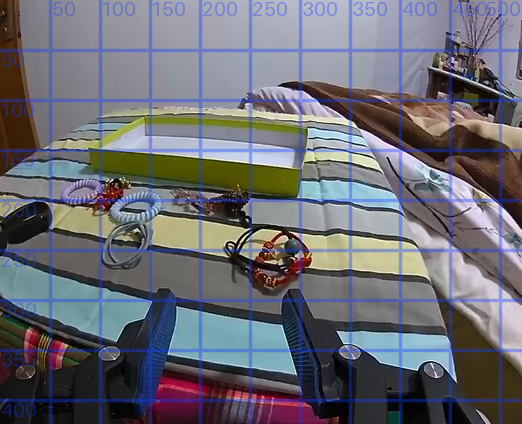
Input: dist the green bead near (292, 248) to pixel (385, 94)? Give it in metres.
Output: 0.957 m
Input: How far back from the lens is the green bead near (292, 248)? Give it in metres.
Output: 0.228 m
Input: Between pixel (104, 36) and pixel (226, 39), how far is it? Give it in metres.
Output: 0.610 m
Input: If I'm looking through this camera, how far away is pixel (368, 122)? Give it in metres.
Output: 0.718 m
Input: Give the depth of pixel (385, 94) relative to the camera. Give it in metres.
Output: 0.946 m
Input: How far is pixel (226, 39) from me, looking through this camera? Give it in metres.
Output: 1.306 m
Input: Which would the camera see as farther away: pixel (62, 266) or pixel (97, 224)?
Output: pixel (97, 224)
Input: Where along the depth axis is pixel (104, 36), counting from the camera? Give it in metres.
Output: 1.053 m
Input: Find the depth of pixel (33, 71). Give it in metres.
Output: 0.973 m
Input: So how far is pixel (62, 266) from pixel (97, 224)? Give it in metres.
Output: 0.064 m
